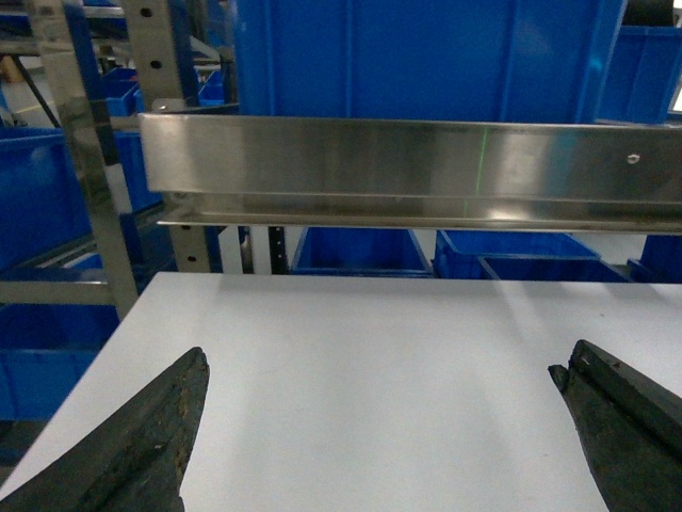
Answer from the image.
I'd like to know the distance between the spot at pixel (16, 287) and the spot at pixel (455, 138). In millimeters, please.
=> 597mm
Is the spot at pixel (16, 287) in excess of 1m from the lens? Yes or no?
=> no
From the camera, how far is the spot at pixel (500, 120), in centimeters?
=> 38.3cm
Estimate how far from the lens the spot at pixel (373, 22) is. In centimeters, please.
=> 35.6cm
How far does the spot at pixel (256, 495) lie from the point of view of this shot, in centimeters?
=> 27.3cm
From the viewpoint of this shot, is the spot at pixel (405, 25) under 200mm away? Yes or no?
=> no
